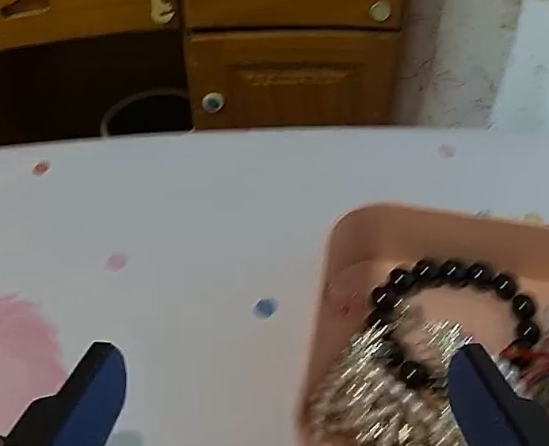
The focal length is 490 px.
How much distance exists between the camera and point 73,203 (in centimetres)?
30.3

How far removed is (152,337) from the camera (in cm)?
24.0

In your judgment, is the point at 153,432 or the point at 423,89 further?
the point at 423,89

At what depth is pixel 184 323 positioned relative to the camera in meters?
0.246

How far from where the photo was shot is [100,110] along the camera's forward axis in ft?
3.856

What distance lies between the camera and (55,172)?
0.323 m

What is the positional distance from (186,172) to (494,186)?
210 millimetres

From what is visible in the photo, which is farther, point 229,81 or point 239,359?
point 229,81

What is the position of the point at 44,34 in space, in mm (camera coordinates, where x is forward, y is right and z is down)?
(670, -364, -298)

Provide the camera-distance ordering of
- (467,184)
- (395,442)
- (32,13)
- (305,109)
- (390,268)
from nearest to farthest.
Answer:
(395,442) → (390,268) → (467,184) → (32,13) → (305,109)

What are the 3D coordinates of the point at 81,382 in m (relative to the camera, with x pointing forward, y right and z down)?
(0.095, -0.041, 0.034)

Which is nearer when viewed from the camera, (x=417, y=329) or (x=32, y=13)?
(x=417, y=329)

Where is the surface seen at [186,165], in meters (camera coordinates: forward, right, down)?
(0.326, -0.060, -0.039)

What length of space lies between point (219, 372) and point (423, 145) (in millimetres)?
217

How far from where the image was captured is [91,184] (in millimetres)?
314

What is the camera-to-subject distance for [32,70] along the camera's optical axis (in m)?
1.048

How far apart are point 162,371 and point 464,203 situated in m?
0.211

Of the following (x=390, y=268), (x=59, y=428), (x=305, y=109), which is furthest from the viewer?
(x=305, y=109)

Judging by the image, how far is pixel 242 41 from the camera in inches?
27.99

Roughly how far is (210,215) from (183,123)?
2.753 ft

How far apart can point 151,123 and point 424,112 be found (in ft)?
2.145

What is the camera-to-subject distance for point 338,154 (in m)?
0.332

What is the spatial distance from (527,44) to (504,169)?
0.151m
